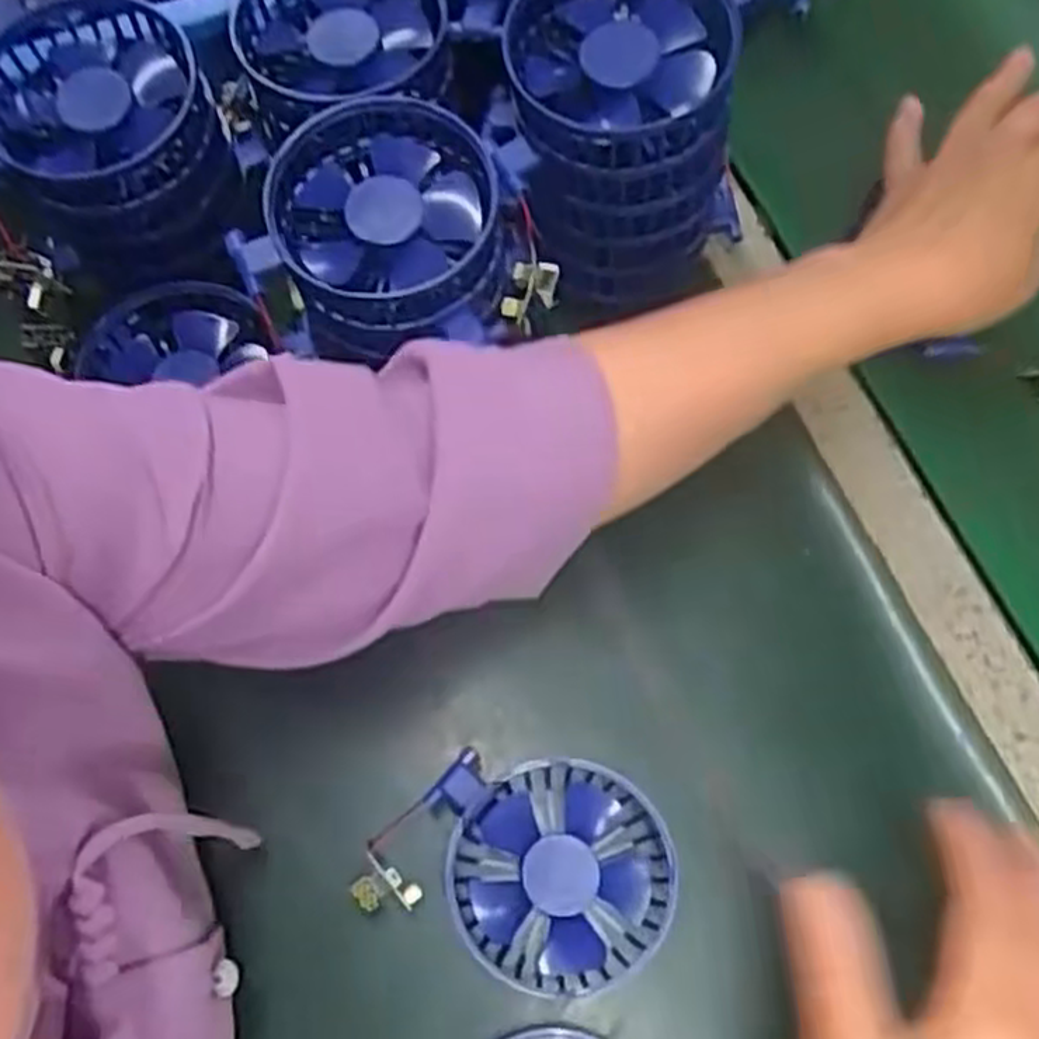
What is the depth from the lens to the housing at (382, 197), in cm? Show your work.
Opposite edges: (229, 253), (498, 253)
Real size across the line of sight ≈ 11.1 cm
Size in pixels = 498 − 229 = 269 px
Focal length ≈ 1010 px
Distance = focal length × real size ÷ size in pixels = 1010 × 11.1 ÷ 269 = 41.7 cm
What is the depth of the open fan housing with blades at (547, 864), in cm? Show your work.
Opposite edges: (560, 760), (560, 999)
Real size across the line of sight ≈ 9.9 cm
Size in pixels = 999 − 760 = 239 px
Distance = focal length × real size ÷ size in pixels = 1010 × 9.9 ÷ 239 = 41.8 cm
